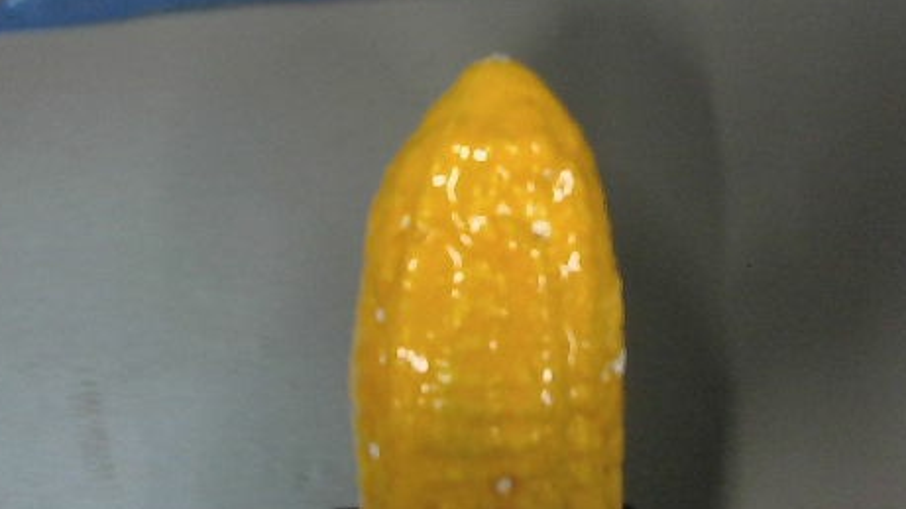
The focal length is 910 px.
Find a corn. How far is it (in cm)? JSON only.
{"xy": [486, 382], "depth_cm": 12.9}
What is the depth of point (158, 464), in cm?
17.6
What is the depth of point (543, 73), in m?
0.160
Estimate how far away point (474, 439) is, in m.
0.130
